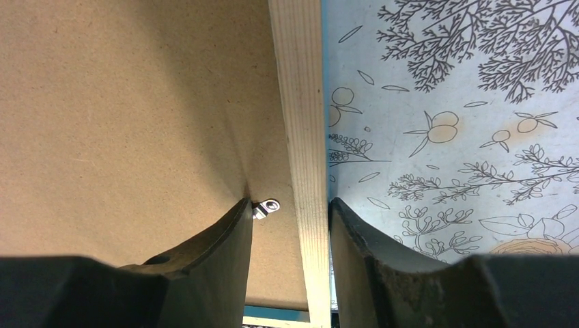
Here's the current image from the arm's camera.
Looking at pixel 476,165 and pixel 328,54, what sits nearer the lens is pixel 328,54.
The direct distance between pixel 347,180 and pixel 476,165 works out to 0.056 metres.
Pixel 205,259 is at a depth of 0.074 metres.
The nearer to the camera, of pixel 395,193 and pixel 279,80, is pixel 279,80.
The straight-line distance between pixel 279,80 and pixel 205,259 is 0.066 metres.
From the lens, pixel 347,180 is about 0.143 metres away.
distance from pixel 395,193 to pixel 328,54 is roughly 0.076 metres
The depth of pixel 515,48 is 0.096 metres.
